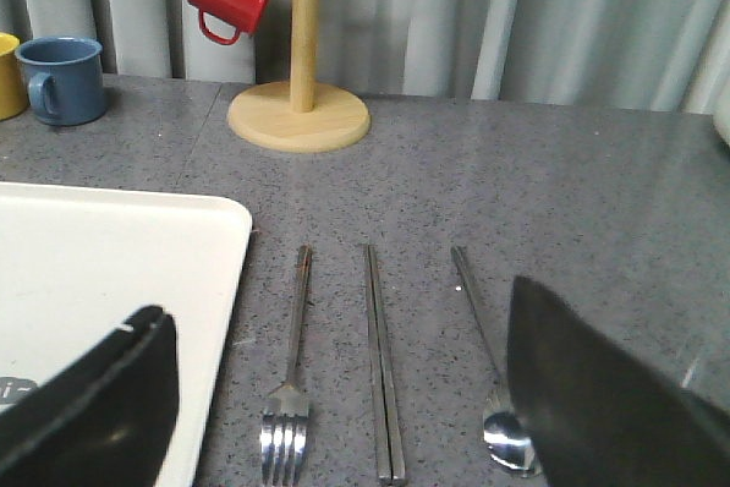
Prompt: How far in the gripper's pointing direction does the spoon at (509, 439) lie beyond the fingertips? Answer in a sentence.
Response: The spoon at (509, 439) lies ahead of the gripper tips, along the gripper axis, by 159 millimetres.

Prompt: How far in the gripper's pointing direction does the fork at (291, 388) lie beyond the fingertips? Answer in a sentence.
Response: The fork at (291, 388) lies ahead of the gripper tips, along the gripper axis, by 182 millimetres.

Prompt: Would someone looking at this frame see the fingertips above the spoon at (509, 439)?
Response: Yes.

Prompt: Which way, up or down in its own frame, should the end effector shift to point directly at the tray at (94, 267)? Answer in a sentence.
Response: To aim directly at the tray at (94, 267), the end effector must shift, in its own frame, down.

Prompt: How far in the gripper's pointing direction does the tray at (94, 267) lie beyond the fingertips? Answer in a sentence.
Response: The tray at (94, 267) lies ahead of the gripper tips, along the gripper axis, by 271 millimetres.

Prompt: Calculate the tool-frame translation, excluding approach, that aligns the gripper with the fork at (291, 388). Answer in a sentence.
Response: The sideways and vertical offset from the gripper's axis to the fork at (291, 388) is 29 millimetres left and 161 millimetres down.

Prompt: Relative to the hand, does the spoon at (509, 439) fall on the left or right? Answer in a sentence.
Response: With respect to the fingers, the spoon at (509, 439) is located on the right.

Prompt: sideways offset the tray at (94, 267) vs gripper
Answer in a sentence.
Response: The arm's lateral step to align the jaws with the tray at (94, 267) is 171 millimetres left.

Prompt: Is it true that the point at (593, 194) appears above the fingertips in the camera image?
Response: Yes.

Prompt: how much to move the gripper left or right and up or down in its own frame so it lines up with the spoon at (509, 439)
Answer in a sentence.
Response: To line the gripper up with the spoon at (509, 439) in its own frame, it should move 89 millimetres right and 174 millimetres down.

